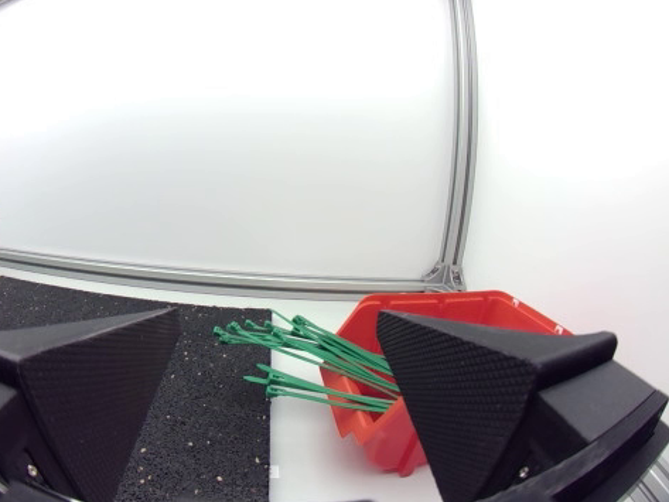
(1) For this image, determine the depth of the spot at pixel 509,292.
Options: 0.497 meters | 0.963 meters
Solution: 0.497 meters
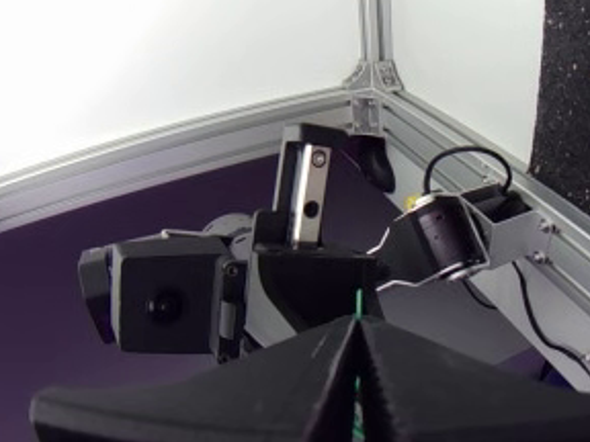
(2) For this image, determine the depth of the spot at pixel 209,11.
Options: 0.294 meters | 1.375 meters | 0.636 meters | 2.972 meters
Solution: 0.636 meters
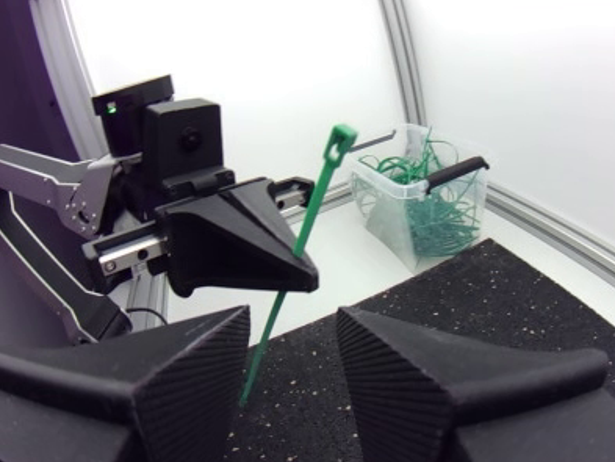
(3) For this image, determine the depth of the spot at pixel 85,442.
Options: 0.032 meters | 0.019 meters | 0.011 meters
Solution: 0.032 meters
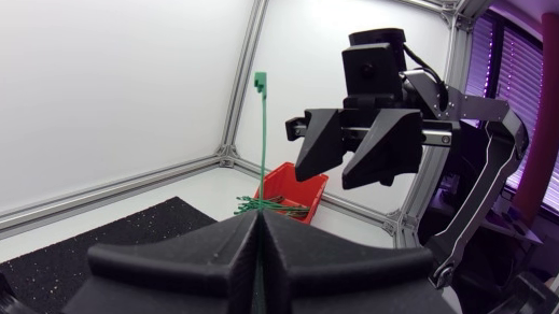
(4) For this image, determine the depth of the spot at pixel 192,151.
Options: 0.805 meters | 0.368 meters | 0.168 meters | 0.077 meters
Solution: 0.805 meters
